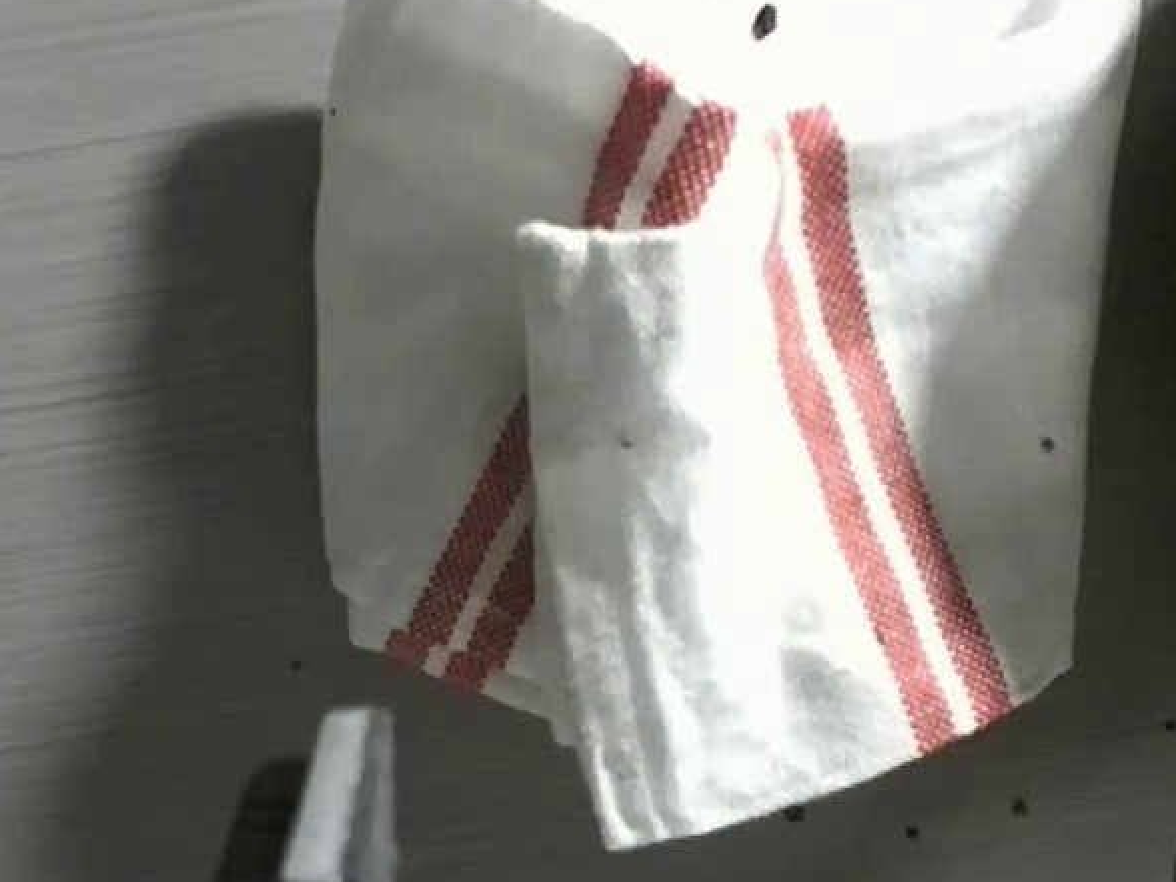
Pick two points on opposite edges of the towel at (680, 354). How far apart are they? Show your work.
Real size ≈ 16.7 cm
Endpoints: (320, 315), (1085, 398)
Size in the image = √((1085 − 320)² + (398 − 315)²) = 769 px
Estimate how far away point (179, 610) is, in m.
0.345
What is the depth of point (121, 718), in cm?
35.2
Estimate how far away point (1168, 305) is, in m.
0.335
